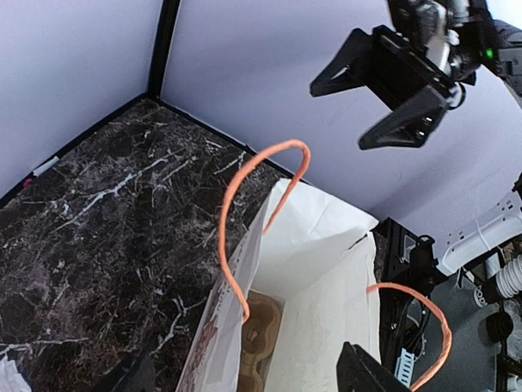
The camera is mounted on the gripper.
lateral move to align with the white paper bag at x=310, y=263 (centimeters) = right by 7.9
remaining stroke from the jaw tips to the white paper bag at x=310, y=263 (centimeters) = 21.6
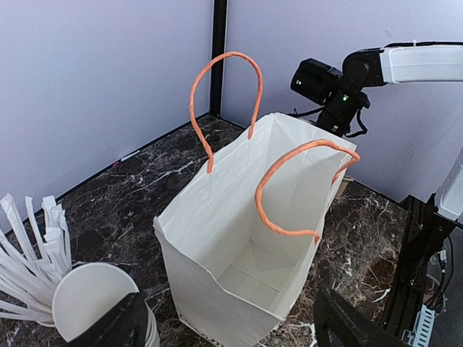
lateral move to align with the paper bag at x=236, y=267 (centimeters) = right by 1.7
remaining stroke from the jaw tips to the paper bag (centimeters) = 25.8
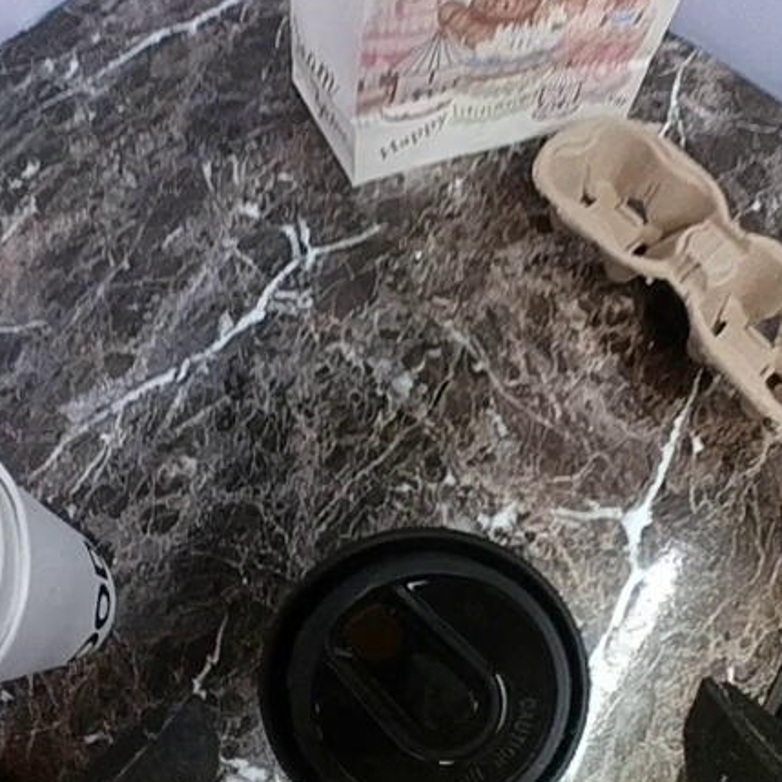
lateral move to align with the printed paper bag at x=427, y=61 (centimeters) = left by 0.9
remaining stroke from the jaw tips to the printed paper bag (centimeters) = 26.1
